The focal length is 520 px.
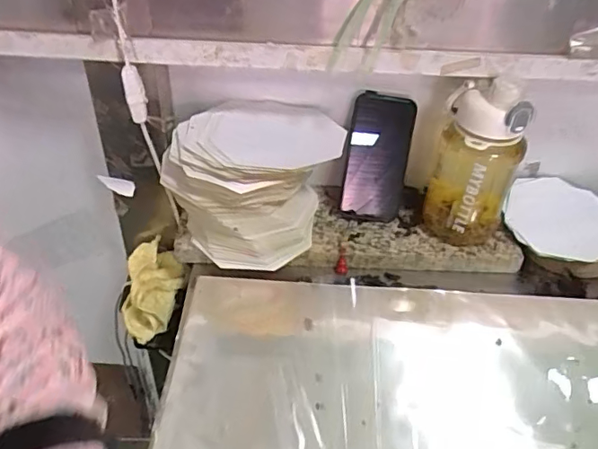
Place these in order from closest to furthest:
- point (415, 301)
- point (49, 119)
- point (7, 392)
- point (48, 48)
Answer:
point (7, 392)
point (48, 48)
point (415, 301)
point (49, 119)

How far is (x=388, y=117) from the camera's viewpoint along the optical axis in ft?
2.218

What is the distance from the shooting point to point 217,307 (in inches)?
25.09

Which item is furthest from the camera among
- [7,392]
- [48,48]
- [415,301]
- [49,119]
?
[49,119]

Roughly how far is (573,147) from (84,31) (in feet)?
1.909

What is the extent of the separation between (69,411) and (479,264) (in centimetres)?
48.1

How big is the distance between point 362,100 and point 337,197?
0.426 ft

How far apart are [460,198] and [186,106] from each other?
1.126 feet

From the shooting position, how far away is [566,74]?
1.790 feet

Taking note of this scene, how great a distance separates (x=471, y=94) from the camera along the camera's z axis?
1.836 feet

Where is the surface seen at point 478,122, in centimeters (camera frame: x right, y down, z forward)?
(18.7, -10.6, 54.7)

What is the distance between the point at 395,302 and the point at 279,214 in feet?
0.527

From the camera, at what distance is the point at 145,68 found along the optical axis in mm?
541

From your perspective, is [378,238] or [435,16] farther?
[378,238]

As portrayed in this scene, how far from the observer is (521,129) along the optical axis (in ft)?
1.743

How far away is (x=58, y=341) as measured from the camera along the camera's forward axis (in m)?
0.296

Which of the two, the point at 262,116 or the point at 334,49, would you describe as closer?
the point at 334,49

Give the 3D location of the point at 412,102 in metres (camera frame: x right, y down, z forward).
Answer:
(0.134, -0.144, 0.620)

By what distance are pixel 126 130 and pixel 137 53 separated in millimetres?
98

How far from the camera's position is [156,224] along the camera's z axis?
0.710m

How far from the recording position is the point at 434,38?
0.548m

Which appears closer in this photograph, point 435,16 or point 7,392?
point 7,392

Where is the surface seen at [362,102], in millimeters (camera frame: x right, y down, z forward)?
(79, -151, 653)
